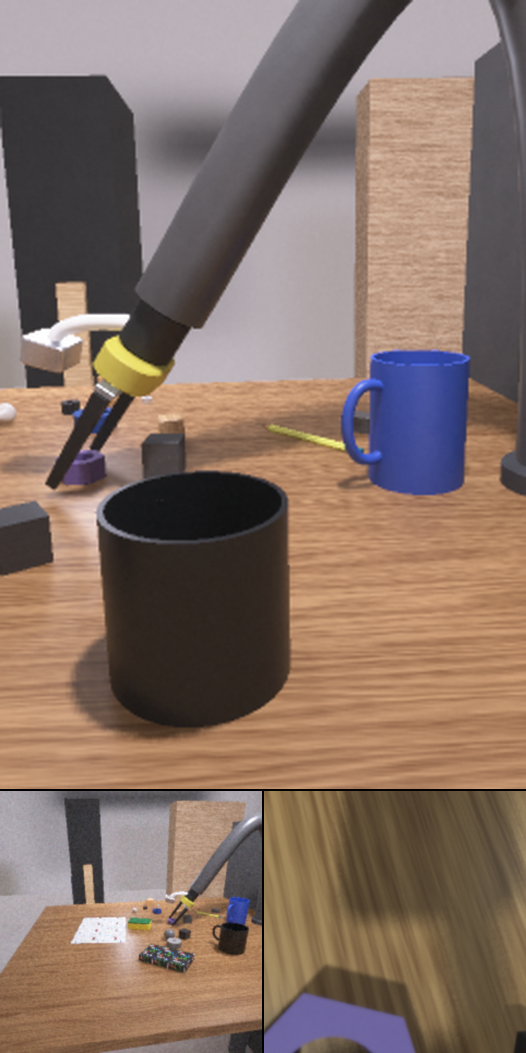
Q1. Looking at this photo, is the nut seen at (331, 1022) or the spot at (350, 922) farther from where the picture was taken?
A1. spot at (350, 922)

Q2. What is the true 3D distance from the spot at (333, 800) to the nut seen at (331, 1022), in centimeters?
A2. 6.7

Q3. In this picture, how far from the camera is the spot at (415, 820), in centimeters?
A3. 11.9

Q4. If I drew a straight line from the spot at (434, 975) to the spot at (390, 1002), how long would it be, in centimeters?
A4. 1.5

